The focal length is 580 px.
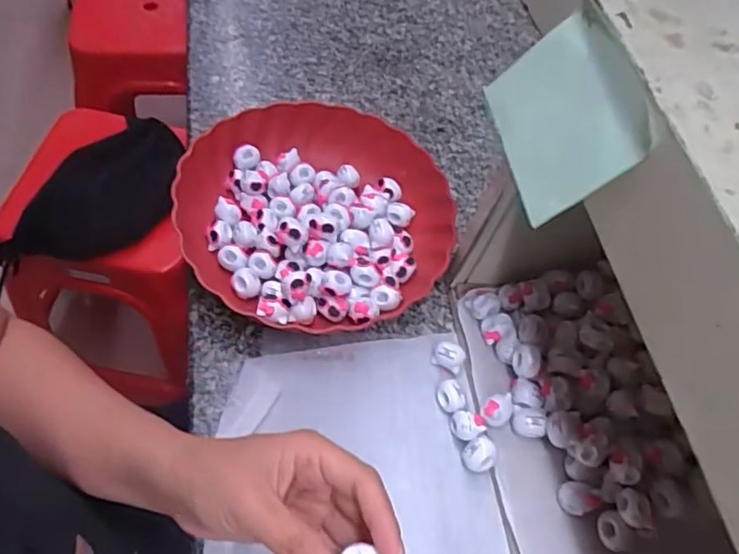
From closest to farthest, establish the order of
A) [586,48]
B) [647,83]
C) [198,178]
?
[647,83] → [586,48] → [198,178]

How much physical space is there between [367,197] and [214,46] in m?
0.308

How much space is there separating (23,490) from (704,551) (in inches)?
16.77

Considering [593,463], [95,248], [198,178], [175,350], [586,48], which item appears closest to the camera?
[586,48]

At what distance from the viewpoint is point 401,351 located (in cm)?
48.5

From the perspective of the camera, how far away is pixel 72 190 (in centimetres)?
80.9

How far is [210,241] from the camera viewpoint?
1.648ft

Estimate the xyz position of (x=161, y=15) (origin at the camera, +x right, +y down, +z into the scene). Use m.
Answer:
(-0.431, -0.540, 1.173)

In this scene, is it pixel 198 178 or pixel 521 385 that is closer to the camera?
pixel 521 385

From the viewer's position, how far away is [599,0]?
0.313 metres

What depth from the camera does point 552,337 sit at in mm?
470

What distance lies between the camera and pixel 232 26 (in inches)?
27.80

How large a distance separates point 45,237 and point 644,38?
77.0 centimetres

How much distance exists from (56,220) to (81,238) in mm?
52

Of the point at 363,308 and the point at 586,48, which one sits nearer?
the point at 586,48

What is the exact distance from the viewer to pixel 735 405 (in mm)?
230

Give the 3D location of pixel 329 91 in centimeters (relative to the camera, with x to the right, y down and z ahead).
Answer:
(-4.7, -21.3, 66.5)

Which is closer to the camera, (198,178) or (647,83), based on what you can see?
(647,83)

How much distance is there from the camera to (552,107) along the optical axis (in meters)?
0.322

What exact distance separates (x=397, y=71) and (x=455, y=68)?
0.075 m

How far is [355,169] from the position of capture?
569 millimetres

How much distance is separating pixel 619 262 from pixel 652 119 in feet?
0.211

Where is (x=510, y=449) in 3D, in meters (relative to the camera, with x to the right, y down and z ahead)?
(0.104, 0.128, 0.441)
